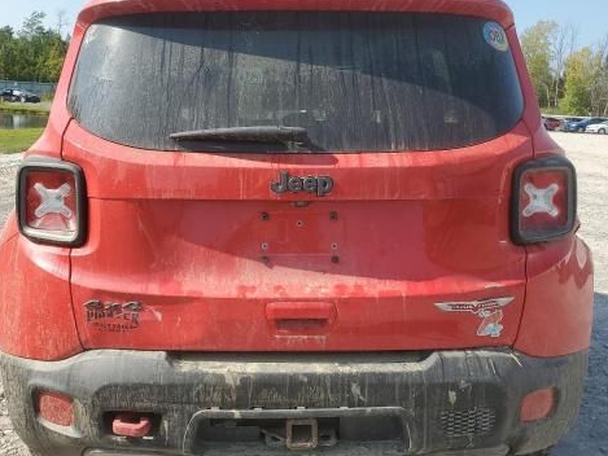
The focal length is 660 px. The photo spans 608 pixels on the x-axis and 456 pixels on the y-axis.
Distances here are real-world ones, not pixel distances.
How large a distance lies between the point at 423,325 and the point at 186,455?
2.94ft

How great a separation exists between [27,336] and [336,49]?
1.46 meters

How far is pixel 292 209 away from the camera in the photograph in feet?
7.23

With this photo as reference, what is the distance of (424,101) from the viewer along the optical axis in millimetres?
2289

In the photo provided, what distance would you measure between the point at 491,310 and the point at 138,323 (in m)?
1.18

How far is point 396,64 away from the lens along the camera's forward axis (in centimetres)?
230

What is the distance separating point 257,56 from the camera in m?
2.28

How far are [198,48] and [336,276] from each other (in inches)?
36.4

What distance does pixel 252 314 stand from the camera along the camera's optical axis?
86.0 inches

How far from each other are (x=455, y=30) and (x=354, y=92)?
43 cm

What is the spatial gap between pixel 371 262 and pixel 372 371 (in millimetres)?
355

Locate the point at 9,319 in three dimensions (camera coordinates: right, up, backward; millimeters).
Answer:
(-1038, -322, -2300)

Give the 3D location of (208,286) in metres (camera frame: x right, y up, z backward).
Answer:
(-0.32, -0.20, -2.19)

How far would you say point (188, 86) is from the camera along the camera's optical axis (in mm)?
2247

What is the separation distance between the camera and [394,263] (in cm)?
224

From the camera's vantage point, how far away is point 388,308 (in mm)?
2203

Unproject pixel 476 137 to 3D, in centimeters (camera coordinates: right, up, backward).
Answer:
(59, 31, -227)

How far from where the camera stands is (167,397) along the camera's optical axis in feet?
6.98
